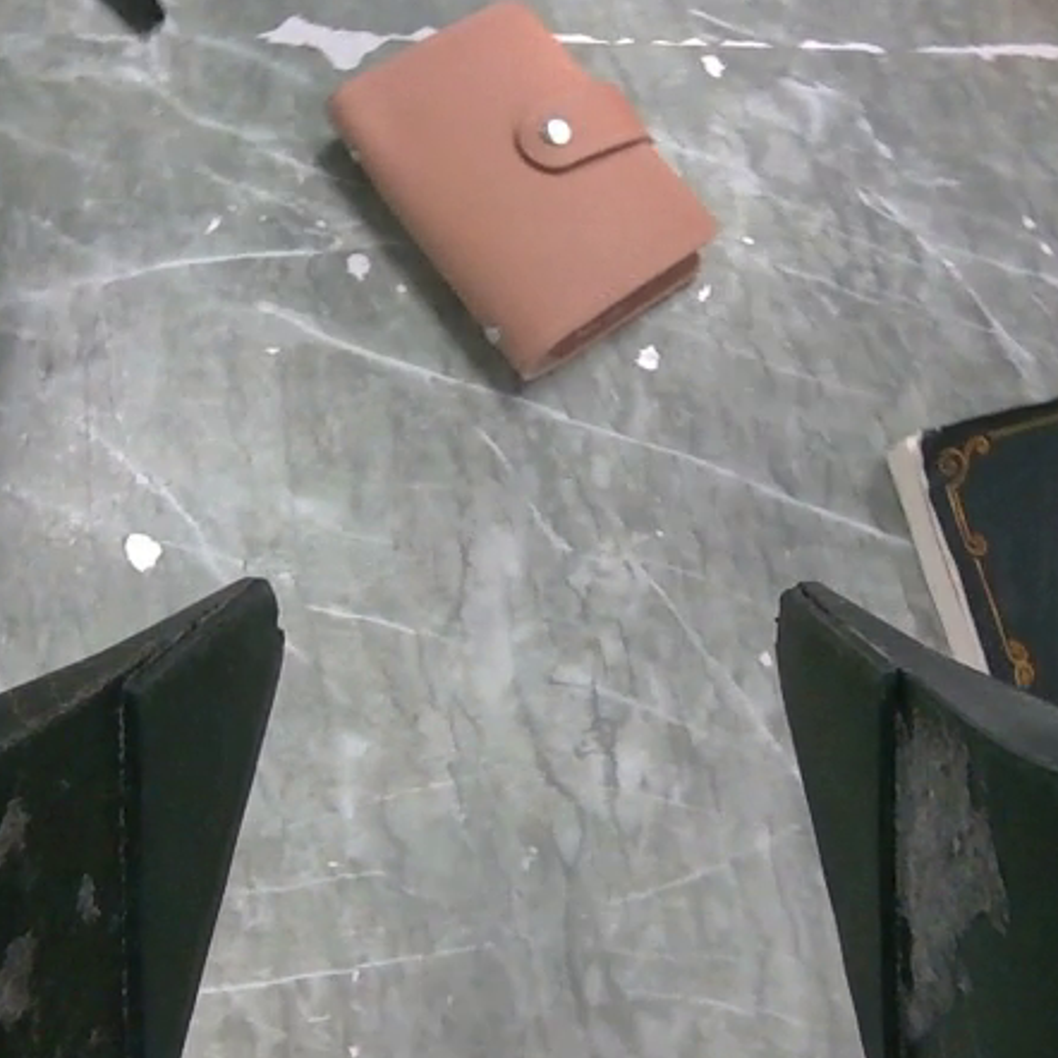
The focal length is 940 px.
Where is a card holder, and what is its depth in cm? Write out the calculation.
Location: (520, 168)
Opposite edges: (428, 39), (626, 320)
Span in pixels = √((626 - 428)² + (320 - 39)²) = 344 px
Real span ≈ 10.7 cm
Depth = focal length × real span / span in pixels = 940 × 10.7 / 344 = 29.2 cm
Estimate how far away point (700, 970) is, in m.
0.254
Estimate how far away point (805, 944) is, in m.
0.259
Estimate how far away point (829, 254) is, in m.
0.311
